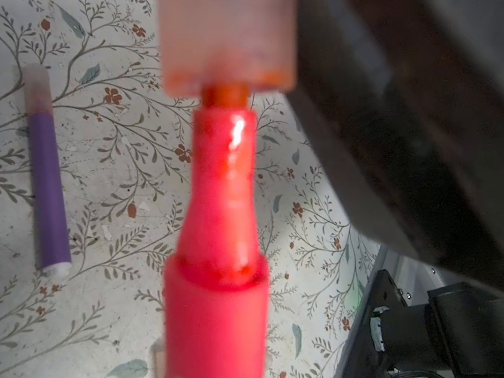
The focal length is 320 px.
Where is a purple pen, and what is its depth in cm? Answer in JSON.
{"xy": [37, 95], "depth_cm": 20.7}
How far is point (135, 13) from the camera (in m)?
0.32
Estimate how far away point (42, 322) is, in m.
0.17
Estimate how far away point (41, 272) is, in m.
0.18
